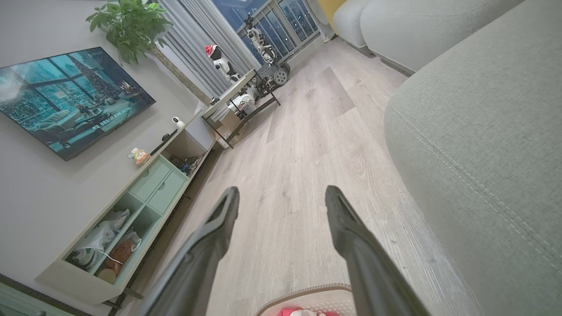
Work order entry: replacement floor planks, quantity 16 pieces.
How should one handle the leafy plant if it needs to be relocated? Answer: It should be moved slowly and supported from its base, so that the stem and leaves are not damaged.
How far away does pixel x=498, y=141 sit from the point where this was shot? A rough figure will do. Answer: 23 centimeters
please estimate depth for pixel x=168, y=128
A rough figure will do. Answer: 244 centimeters
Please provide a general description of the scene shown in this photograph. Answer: The photograph shows a tilted view of a living room with a pale wood-look floor, with two dark gripper fingers in the foreground. Grey upholstered seating stands on the right, while a wall-mounted screen and a low cabinet with green sections are on the left. A leafy green plant, grey curtains and some wheeled equipment can be seen toward the far end of the room.
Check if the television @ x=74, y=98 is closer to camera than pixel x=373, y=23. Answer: Nope
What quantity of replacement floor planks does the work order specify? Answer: The work order specifies 16 pieces.
